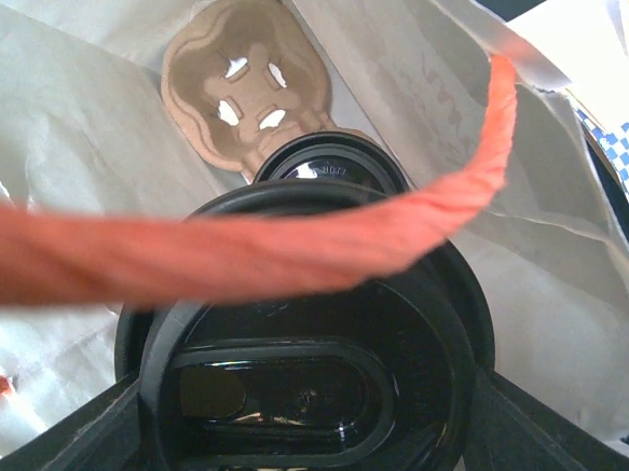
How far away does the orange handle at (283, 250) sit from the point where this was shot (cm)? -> 8.0 centimeters
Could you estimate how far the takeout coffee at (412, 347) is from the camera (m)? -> 0.085 meters
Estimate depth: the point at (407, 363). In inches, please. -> 3.4 inches
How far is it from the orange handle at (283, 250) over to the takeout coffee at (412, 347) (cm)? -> 3.3 centimeters
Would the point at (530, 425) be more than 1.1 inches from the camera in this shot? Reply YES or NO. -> YES
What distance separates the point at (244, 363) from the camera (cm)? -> 8.5 centimeters
